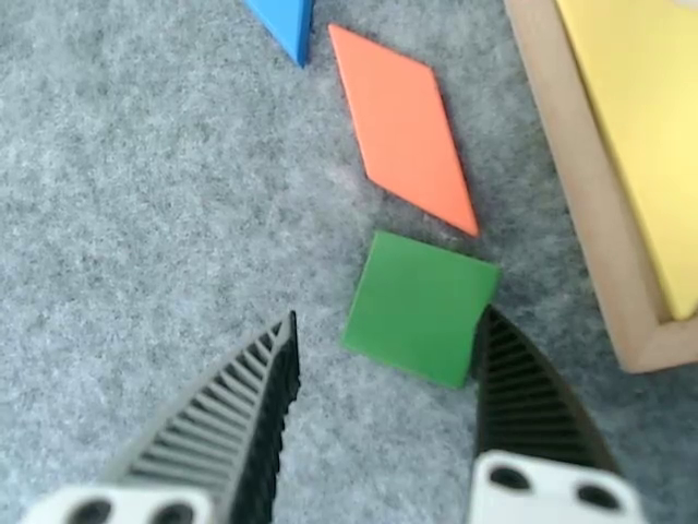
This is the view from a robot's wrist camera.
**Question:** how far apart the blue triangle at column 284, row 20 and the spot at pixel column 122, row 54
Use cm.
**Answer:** 6.4 centimetres

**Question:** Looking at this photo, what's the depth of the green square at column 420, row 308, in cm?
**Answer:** 13.5 centimetres

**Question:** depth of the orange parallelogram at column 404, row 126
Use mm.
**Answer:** 138 millimetres

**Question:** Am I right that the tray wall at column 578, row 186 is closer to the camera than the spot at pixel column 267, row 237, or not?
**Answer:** Yes

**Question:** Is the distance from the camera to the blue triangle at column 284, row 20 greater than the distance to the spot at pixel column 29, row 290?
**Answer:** No

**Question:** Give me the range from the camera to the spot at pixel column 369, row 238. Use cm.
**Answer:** 14.9 centimetres

